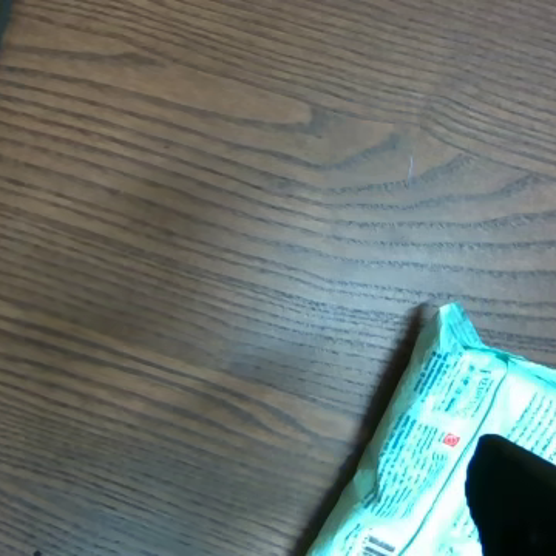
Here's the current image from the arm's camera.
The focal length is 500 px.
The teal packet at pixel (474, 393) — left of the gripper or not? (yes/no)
no
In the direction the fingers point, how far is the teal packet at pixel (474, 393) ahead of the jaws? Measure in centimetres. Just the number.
7.4
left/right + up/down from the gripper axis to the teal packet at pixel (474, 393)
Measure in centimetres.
right by 9.2 / down by 4.5
